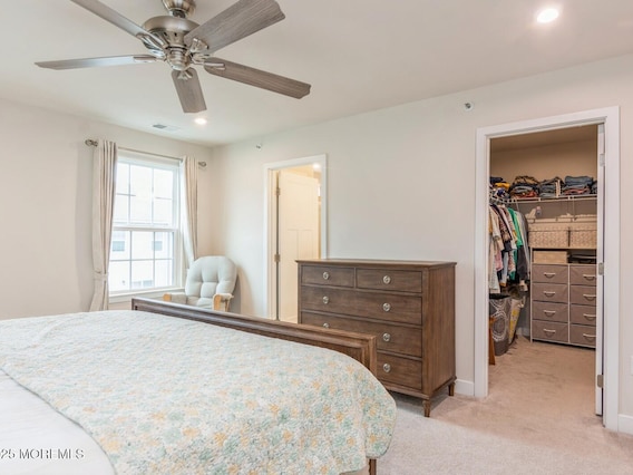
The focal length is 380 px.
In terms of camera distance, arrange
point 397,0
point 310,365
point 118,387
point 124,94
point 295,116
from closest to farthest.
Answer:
point 118,387 → point 310,365 → point 397,0 → point 124,94 → point 295,116

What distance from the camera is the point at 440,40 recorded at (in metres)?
2.29

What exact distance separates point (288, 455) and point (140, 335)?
111 cm

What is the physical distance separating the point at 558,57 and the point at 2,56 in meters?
3.63

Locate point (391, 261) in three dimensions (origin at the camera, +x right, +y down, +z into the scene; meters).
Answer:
(0.62, 0.20, 3.13)

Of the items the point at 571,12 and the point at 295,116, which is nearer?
the point at 571,12

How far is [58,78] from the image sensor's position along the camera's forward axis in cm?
292

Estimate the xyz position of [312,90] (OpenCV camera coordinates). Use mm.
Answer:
(-28, -1188, 3113)

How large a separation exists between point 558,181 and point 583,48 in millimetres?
2469

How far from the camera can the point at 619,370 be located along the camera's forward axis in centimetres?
242

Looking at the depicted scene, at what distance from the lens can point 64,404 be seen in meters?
1.11

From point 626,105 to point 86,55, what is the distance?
351 cm

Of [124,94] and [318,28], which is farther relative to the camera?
[124,94]

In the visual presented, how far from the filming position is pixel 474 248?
299 centimetres

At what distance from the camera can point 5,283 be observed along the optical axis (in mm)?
3385

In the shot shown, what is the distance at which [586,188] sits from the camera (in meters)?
4.24

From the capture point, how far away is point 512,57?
2.47 metres

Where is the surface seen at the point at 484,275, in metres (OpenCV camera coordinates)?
(1.32, 0.30, 2.95)

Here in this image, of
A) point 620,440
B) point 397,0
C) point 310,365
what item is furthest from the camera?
point 620,440

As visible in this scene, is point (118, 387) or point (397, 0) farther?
point (397, 0)

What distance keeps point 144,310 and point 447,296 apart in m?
2.25

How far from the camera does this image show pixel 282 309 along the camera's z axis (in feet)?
15.3

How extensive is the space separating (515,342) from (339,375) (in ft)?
12.8
